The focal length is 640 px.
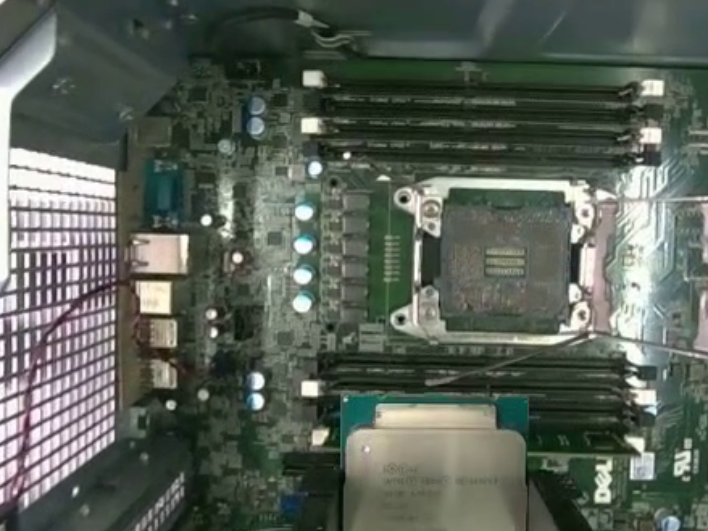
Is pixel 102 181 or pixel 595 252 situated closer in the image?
pixel 102 181

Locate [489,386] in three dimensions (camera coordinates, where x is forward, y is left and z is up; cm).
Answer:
(29.1, -6.2, -5.6)

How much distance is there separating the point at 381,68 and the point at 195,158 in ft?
0.31

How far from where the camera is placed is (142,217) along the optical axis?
0.29 meters

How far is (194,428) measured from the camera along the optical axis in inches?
12.16

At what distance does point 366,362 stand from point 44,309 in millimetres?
139

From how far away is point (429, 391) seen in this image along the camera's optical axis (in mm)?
295

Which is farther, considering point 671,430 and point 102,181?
point 671,430

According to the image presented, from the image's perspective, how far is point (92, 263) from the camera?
9.76 inches

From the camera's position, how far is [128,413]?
0.915 ft

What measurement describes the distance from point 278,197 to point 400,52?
8.6 cm

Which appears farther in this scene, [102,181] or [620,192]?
[620,192]

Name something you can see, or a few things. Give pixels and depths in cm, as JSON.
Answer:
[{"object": "cpu", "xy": [434, 499], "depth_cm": 14.7}, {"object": "motherboard", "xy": [705, 163], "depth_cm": 28.4}]

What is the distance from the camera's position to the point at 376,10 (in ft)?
0.78

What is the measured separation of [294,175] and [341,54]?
59 millimetres

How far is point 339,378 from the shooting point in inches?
11.68

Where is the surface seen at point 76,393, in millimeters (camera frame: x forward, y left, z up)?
(238, 100, -46)

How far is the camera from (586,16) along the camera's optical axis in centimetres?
22.9
